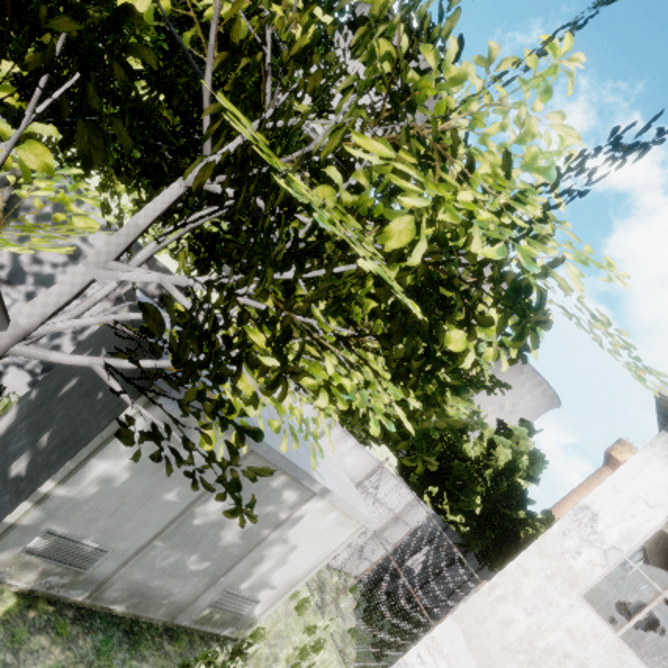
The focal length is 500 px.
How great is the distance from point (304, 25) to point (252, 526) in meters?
6.77

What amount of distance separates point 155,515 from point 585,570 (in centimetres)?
927

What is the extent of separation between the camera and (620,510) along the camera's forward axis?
11148mm

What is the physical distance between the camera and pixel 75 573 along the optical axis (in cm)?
645

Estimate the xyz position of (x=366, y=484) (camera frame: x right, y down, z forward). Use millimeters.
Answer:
(982, 4605, 15243)

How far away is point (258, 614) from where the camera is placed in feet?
29.6

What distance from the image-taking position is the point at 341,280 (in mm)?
4516

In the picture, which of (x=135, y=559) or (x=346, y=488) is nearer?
(x=135, y=559)

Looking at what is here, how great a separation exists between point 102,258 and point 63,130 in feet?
22.3

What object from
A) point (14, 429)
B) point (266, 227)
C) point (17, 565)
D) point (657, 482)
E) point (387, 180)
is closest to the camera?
point (266, 227)

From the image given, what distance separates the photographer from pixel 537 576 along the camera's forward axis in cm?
1118

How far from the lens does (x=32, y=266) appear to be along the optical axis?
25.8 ft

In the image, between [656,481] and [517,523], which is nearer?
[656,481]

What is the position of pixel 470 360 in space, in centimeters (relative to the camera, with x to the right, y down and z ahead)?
(91, 18, 340)

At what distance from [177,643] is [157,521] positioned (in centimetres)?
273

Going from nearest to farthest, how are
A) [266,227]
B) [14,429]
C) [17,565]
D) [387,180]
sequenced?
[266,227] → [387,180] → [17,565] → [14,429]

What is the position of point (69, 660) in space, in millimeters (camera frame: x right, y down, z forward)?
(-3302, 4076, 6061)

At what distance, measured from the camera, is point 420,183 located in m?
2.99

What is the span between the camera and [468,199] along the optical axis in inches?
83.6

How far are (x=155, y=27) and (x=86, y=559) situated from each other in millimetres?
9763

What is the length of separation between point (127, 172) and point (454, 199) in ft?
24.9

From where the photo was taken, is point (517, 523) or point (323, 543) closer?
point (323, 543)

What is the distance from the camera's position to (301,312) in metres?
2.99
